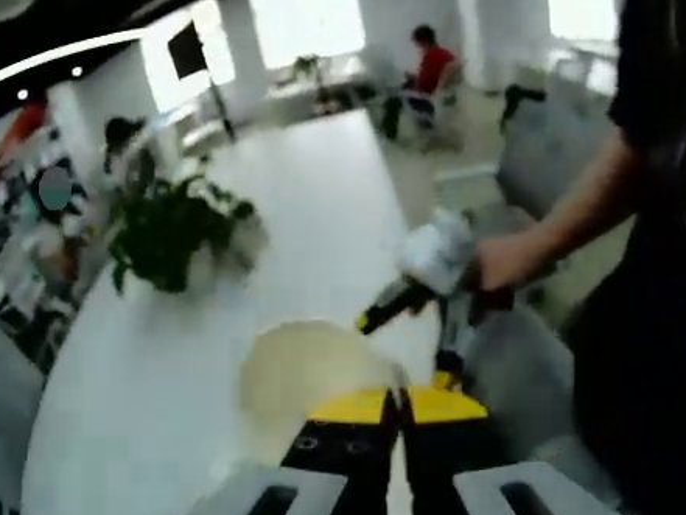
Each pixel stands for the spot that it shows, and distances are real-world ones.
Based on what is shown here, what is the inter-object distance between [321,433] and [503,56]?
5.23m

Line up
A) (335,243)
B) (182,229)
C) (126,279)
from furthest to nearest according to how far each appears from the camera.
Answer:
1. (126,279)
2. (335,243)
3. (182,229)

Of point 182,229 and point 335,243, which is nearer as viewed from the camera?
point 182,229

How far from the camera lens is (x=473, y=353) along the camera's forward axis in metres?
0.48

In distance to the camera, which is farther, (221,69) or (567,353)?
(221,69)

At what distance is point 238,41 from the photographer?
4.18 metres

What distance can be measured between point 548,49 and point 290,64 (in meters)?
4.02

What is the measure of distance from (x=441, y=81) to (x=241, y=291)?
2548mm

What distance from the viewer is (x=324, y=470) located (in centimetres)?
6.7

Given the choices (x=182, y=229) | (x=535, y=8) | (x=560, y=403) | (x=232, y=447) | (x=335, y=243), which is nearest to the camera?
(x=560, y=403)

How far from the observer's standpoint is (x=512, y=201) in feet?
4.05

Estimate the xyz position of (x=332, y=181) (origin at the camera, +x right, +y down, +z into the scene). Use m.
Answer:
(-0.041, -0.265, 1.138)

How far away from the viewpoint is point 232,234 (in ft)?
2.58

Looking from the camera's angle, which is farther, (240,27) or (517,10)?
(240,27)

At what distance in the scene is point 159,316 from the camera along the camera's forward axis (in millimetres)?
801

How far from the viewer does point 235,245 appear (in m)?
0.80

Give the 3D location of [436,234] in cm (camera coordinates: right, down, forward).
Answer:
(9.0, -2.2, 31.0)

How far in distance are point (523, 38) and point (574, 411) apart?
524.0 cm

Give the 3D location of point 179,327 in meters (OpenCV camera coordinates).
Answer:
(-0.416, 0.176, 0.752)

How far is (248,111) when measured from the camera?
15.819 feet

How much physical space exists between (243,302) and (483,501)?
77.1 cm

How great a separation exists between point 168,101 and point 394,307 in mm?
5753

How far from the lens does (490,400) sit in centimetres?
42.2
